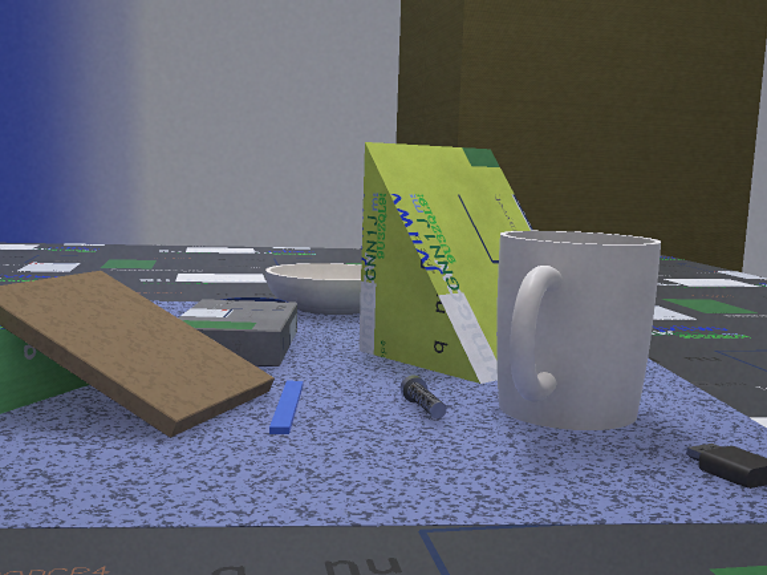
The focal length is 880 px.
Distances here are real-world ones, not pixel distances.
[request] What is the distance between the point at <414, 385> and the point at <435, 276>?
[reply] Approx. 3.5 inches.
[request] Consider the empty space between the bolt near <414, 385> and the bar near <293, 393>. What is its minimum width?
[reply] Approx. 1.9 inches.
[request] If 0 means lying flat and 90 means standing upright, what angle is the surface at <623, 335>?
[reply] Approx. 88°.
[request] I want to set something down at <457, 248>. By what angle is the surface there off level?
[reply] Approx. 52°.
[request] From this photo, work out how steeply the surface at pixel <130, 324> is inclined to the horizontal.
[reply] Approx. 24°.
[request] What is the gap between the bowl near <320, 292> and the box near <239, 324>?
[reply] Approx. 2.0 inches.
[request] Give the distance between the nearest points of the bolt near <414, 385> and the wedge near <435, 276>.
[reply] Approx. 1.9 inches.
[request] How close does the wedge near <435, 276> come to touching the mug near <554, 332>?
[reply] Approx. 1.0 inches.
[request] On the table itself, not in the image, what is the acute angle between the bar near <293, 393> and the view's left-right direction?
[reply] Approx. 89°.
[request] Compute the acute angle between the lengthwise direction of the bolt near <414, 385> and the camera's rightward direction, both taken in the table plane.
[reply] Approx. 75°.
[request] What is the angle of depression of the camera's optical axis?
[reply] Approx. 8°.
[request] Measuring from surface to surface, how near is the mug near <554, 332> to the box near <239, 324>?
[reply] Approx. 4.9 inches.
